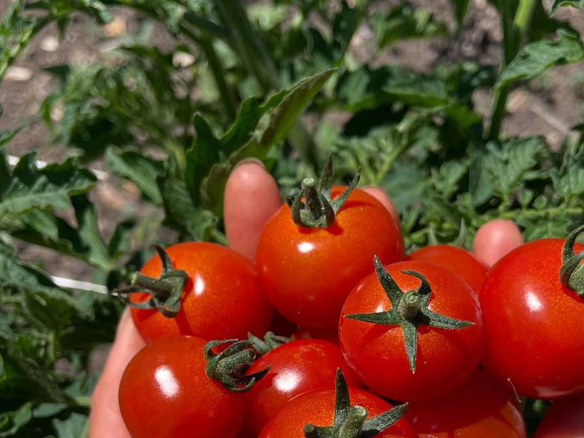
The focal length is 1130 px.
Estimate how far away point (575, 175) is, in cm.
22.5
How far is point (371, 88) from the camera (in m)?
0.27
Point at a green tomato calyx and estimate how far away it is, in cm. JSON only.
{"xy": [407, 310], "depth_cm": 18.4}
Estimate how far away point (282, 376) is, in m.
0.20
